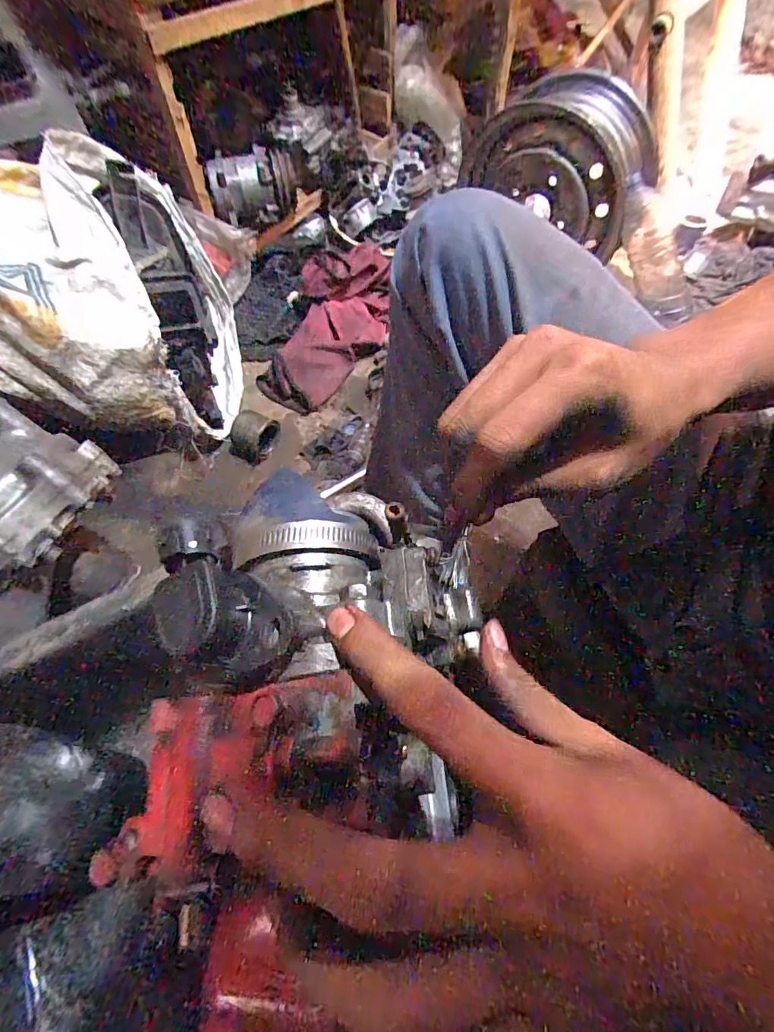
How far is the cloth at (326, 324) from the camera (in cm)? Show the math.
Opposite edges: (370, 244), (300, 414)
Physical span ≈ 37.8 cm
Span in pixels = √((370 − 300)² + (414 − 244)²) = 184 px
Focal length ≈ 470 px
Depth = focal length × physical span / span in pixels = 470 × 37.8 / 184 = 96.6 cm
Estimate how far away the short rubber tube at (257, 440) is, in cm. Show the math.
Opposite edges: (262, 414), (244, 460)
Physical span ≈ 9.0 cm
Span in pixels = √((262 − 244)² + (460 − 414)²) = 49 px
Depth = focal length × physical span / span in pixels = 470 × 9.0 / 49 = 86.3 cm
